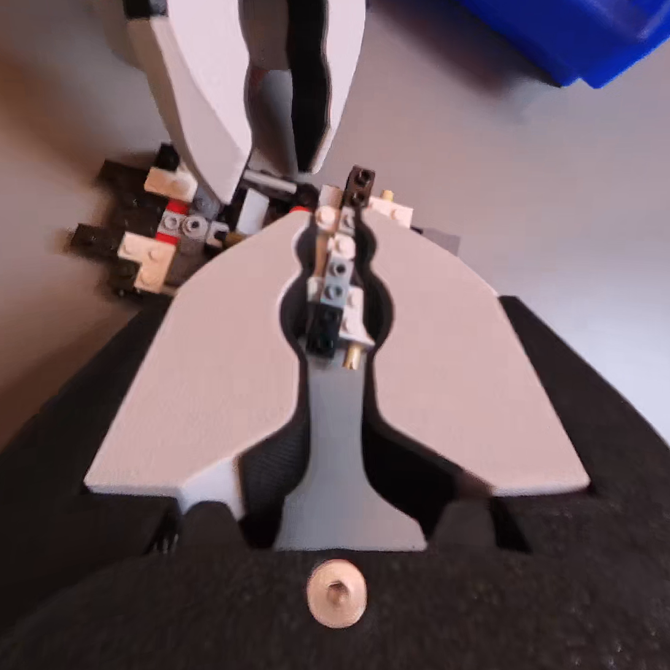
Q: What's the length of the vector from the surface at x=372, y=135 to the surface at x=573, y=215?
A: 89 millimetres
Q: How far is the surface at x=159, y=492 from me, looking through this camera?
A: 68 millimetres
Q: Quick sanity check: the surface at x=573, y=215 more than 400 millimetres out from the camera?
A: No
